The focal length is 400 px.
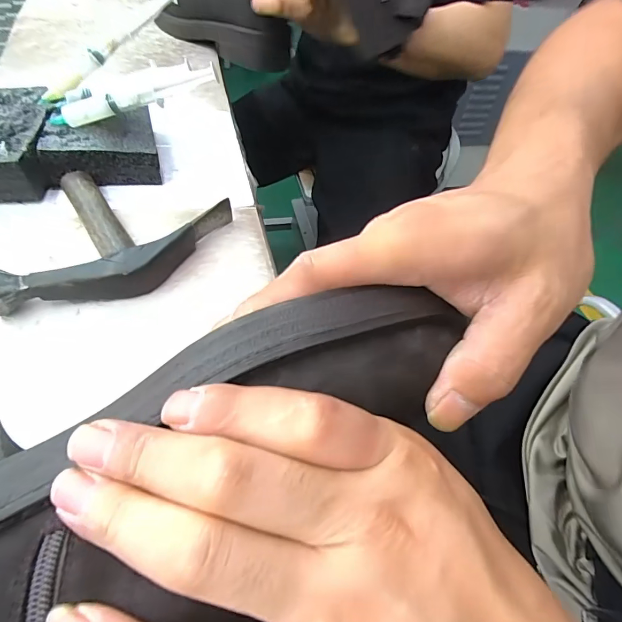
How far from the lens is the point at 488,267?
0.493 ft

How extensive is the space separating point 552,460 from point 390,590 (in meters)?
0.28

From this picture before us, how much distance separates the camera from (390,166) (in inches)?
30.35

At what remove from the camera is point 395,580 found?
10.9cm

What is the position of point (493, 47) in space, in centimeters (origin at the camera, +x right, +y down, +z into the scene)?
(26.3, -37.8, 57.7)

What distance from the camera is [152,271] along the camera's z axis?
27.4 cm

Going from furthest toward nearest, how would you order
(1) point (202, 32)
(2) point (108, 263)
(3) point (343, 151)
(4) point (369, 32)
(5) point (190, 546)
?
(3) point (343, 151), (1) point (202, 32), (4) point (369, 32), (2) point (108, 263), (5) point (190, 546)

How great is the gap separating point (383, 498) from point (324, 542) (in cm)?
2.1

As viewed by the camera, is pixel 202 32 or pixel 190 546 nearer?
pixel 190 546

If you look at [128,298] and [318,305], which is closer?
[318,305]

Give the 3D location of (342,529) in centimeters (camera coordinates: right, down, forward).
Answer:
(0.9, 6.1, 11.3)

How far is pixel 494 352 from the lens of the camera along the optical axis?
0.480 ft

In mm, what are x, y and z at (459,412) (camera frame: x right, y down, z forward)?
(58, 40, 155)

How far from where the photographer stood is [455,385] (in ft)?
0.50

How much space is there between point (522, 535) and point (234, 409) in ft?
0.93

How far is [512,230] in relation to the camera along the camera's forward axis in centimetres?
14.9

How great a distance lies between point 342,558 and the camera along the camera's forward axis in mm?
109

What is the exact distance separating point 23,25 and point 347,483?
72.1 cm

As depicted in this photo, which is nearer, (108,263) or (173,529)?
(173,529)

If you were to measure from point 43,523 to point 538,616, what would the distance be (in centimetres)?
15.4

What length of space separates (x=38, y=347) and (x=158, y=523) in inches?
7.78

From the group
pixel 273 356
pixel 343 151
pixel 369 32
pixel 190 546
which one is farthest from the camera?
pixel 343 151

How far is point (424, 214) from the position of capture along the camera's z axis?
5.86 inches
